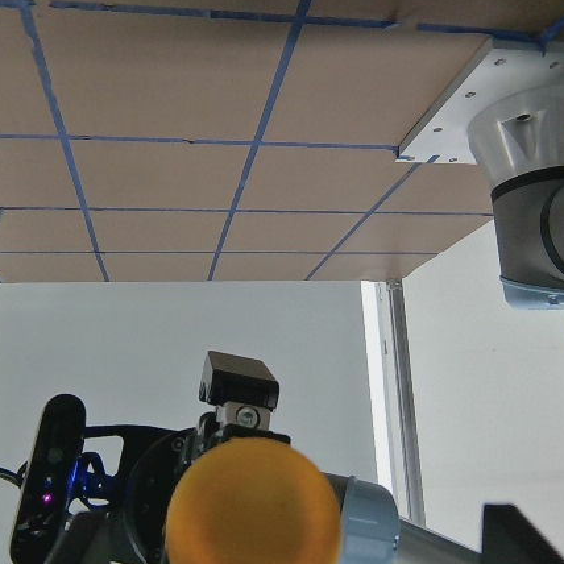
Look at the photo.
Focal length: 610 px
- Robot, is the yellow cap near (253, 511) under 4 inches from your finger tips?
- yes
